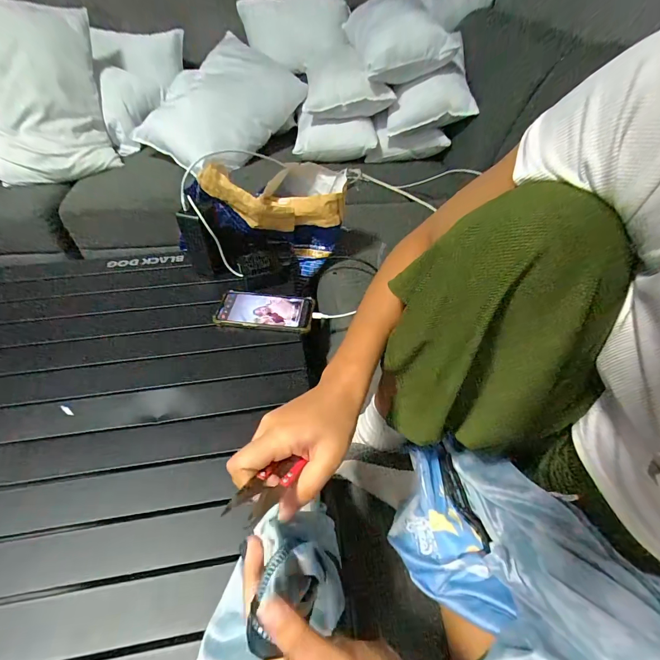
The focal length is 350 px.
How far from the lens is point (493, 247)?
254mm

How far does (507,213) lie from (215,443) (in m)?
0.419

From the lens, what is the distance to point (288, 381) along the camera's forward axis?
53.4 centimetres

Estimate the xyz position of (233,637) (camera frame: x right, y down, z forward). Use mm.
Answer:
(-88, 282, 321)

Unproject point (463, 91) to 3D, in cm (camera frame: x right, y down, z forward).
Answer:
(38.4, -68.8, 100.7)

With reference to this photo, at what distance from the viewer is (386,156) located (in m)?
1.133

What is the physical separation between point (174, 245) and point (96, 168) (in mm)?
350

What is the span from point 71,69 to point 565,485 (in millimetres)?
1466

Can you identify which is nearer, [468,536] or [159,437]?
[468,536]

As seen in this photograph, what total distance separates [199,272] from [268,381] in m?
0.302

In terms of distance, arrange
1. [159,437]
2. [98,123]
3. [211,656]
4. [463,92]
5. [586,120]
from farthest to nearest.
[98,123]
[463,92]
[159,437]
[211,656]
[586,120]

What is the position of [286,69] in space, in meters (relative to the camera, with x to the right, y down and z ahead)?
(-0.147, -0.872, 1.170)

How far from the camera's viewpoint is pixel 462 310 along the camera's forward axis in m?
0.264

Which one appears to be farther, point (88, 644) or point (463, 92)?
point (463, 92)

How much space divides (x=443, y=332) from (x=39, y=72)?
1311 millimetres

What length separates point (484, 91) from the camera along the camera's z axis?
1093 millimetres

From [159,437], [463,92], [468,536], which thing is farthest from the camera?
[463,92]

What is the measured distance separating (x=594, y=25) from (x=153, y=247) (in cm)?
125.5

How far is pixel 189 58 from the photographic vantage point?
4.548ft

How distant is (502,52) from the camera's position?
1.098 m

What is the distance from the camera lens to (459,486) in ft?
1.416

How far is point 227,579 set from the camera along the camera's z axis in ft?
1.195

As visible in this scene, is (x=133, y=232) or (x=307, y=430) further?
(x=133, y=232)
